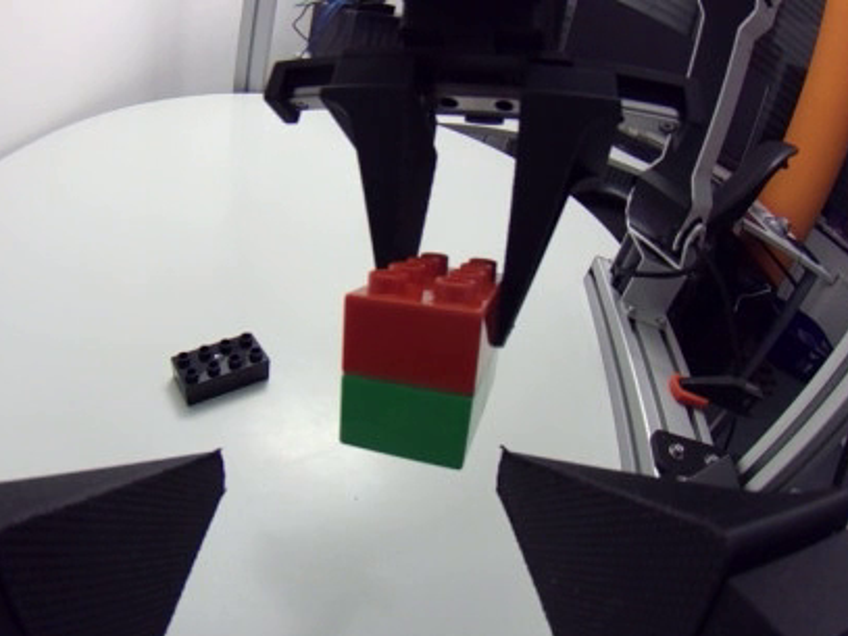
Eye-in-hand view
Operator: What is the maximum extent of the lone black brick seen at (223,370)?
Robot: around 6.5 centimeters
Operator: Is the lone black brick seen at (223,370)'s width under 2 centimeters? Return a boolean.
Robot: false
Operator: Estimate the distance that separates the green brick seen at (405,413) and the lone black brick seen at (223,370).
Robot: around 22.6 centimeters
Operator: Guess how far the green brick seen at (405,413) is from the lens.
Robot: around 10.7 centimeters
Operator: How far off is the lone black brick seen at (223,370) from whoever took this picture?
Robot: around 30.9 centimeters
